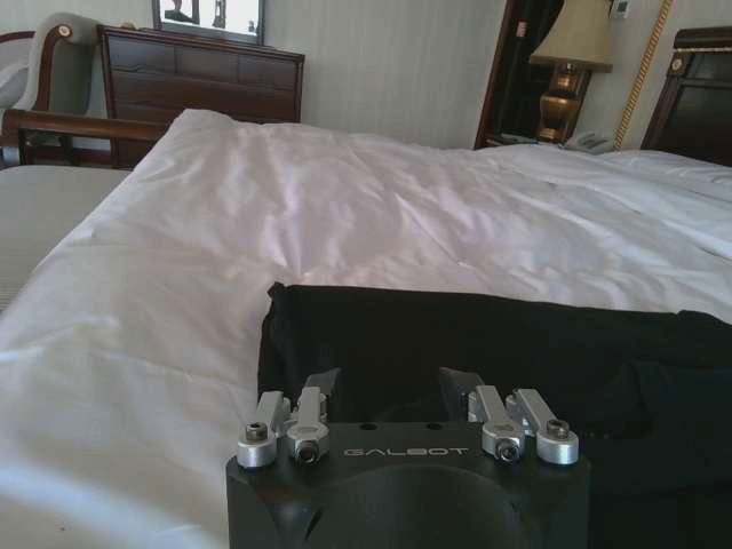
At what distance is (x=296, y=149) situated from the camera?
114.7cm

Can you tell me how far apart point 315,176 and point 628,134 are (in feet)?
7.071

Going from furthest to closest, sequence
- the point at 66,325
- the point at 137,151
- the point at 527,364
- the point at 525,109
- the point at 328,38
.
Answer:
the point at 525,109, the point at 328,38, the point at 137,151, the point at 527,364, the point at 66,325

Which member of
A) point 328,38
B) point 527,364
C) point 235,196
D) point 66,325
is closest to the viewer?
point 66,325

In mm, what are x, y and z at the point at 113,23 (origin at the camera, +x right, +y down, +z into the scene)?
(-1625, -1647, 2863)

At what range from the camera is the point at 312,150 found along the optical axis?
1152 mm

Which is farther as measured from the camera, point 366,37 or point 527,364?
point 366,37

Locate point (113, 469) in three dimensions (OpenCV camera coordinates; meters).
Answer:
(-0.128, 0.095, 0.225)

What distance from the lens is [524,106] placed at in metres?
3.629

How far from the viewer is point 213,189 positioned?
2.319 feet

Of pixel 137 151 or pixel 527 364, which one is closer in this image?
pixel 527 364

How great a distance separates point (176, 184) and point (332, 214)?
0.773ft

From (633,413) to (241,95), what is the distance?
293.8 centimetres

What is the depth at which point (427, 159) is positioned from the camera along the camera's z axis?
4.599 feet

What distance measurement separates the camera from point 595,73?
2568 mm

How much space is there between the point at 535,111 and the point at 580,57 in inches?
55.63

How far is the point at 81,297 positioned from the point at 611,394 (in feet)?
1.369

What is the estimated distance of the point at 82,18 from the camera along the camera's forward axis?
2.368 meters

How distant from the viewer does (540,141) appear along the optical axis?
101.54 inches

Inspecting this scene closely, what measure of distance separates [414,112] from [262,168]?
2986 millimetres

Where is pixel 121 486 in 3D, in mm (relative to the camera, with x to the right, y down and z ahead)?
(-120, 100, 218)

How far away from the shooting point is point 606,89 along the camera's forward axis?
2.482 meters

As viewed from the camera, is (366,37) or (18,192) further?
(366,37)
